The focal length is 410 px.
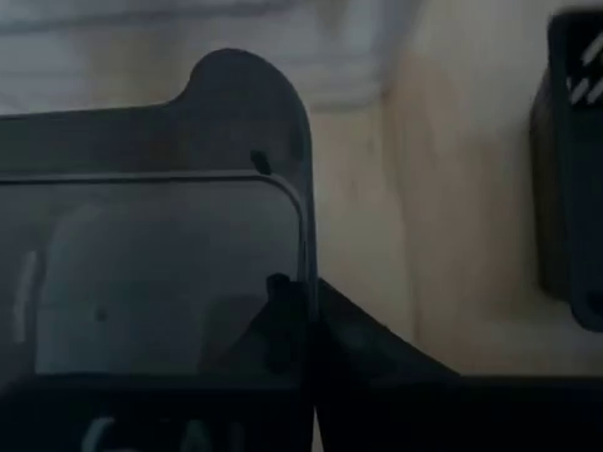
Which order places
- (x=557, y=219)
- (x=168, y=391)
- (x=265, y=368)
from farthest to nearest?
(x=557, y=219), (x=265, y=368), (x=168, y=391)

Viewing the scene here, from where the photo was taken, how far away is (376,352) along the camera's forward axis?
0.220 feet

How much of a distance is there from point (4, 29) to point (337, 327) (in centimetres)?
29.6

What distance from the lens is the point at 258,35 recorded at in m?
0.224

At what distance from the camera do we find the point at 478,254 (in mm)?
188

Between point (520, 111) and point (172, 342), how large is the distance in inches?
7.82

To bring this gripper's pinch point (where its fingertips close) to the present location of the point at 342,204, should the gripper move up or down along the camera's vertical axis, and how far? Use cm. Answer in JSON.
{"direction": "up", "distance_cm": 3.1}

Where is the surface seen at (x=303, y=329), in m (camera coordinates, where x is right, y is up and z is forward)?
(0.000, -0.019, 0.076)

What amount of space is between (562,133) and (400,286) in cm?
8.5

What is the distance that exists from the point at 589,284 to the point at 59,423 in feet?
0.674

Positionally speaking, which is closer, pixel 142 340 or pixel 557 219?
pixel 557 219

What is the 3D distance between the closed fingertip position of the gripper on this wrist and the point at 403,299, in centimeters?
8.8

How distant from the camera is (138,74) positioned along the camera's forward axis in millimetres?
226

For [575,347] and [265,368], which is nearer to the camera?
[265,368]

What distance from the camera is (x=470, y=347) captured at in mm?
179

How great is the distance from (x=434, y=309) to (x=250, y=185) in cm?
10.3

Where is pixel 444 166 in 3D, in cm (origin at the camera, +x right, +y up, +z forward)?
(6.7, 2.8, 19.8)

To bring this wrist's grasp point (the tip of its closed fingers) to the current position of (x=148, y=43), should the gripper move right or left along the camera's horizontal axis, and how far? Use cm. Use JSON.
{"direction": "left", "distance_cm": 9.1}

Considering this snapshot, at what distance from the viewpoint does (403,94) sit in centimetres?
20.9

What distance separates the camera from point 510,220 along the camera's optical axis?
190 millimetres

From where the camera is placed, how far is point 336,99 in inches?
8.31

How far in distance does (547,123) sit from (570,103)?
3.9 centimetres

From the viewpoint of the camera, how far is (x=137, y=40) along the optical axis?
232mm

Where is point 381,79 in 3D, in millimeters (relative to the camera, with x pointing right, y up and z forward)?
(40, 75, 212)

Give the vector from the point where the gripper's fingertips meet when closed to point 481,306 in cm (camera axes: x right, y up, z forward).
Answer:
(7.6, -1.5, 7.3)

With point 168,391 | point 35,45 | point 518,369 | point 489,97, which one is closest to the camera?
point 168,391

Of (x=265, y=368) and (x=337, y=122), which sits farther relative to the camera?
(x=337, y=122)
